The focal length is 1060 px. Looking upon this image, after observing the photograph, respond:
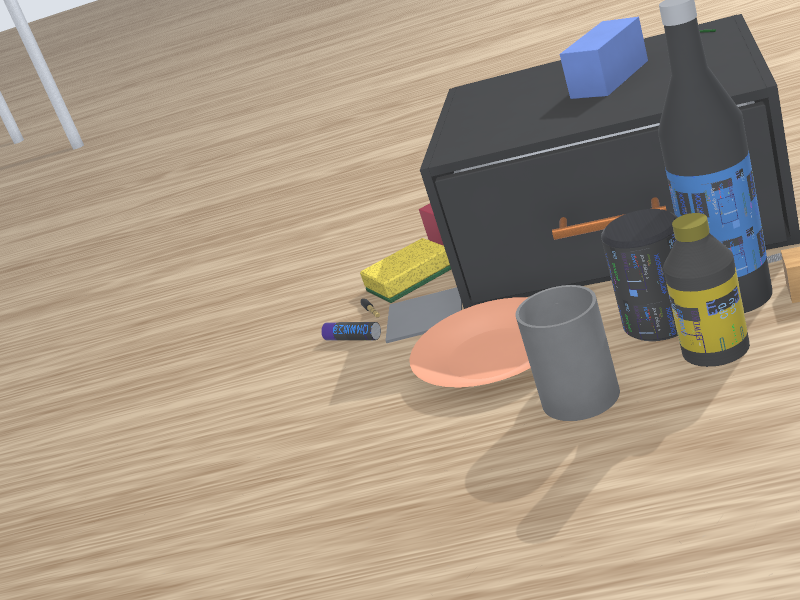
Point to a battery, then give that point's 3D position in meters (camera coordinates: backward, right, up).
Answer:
(351, 331), at (-1.205, -0.055, -0.036)

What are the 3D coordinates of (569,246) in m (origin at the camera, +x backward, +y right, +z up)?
(-1.132, 0.181, 0.057)

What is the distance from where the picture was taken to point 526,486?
0.887m

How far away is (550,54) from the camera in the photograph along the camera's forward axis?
201.6 cm

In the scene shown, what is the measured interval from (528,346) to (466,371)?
0.490ft

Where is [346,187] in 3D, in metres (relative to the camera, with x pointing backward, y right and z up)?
(-1.699, -0.086, 0.181)

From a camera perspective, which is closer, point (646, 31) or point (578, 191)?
point (578, 191)

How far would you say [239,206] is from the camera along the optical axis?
1.781m

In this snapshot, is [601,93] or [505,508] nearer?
[505,508]

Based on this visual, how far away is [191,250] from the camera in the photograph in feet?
5.449

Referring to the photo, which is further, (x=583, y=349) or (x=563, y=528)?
(x=583, y=349)

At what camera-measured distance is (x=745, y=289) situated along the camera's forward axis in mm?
1008

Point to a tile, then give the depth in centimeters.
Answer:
(420, 314), 121.7 centimeters

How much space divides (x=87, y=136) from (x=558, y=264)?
1813 mm

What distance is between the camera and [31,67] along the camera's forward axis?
4.054 metres

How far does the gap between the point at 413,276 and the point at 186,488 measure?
390 mm

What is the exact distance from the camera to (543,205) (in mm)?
1114

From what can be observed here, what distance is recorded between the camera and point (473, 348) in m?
1.110

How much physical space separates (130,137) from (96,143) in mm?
110
